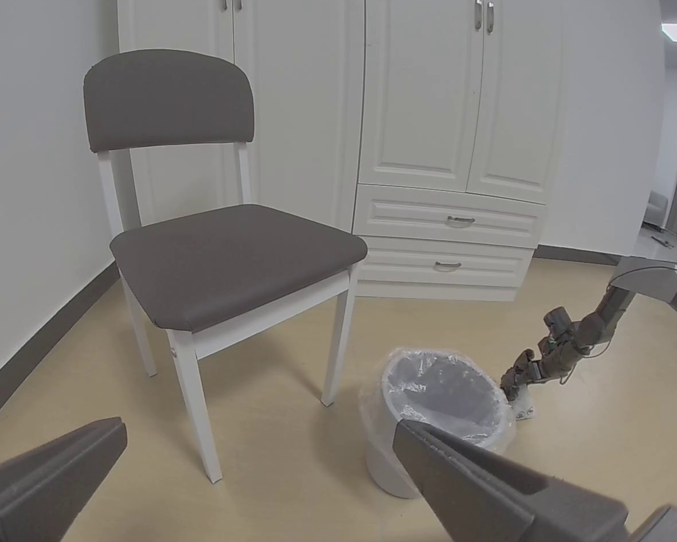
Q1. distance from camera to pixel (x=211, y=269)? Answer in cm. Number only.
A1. 38

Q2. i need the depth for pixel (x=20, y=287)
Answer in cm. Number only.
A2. 53

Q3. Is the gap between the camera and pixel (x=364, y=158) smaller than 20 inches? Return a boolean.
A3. false

